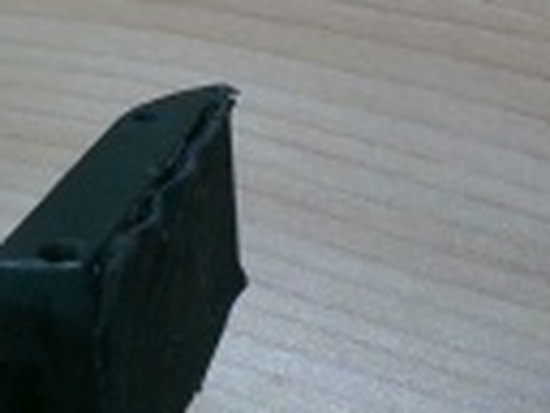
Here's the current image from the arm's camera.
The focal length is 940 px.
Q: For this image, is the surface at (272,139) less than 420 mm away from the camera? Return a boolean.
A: true
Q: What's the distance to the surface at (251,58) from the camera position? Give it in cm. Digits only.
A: 19.4
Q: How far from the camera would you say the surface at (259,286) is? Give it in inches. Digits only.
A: 6.7
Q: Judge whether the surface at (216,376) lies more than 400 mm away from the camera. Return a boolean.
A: false
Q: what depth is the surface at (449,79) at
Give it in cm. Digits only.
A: 18.1
